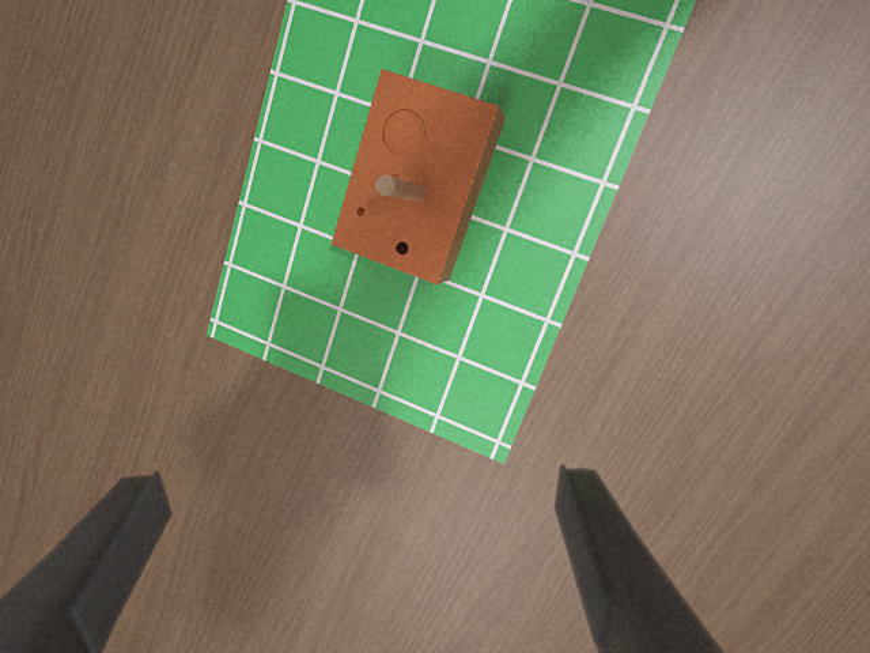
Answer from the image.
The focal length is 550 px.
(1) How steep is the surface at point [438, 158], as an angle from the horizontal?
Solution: About 0°.
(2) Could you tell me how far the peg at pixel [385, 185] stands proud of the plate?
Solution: About 64 mm.
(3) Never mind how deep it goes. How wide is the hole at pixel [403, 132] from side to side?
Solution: About 29 mm.
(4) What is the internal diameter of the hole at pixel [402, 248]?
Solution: About 9 mm.
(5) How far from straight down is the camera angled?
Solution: About 17°.
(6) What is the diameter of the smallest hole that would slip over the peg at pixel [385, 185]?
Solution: About 11 mm.
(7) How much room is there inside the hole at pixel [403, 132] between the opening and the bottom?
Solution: About 4 mm.
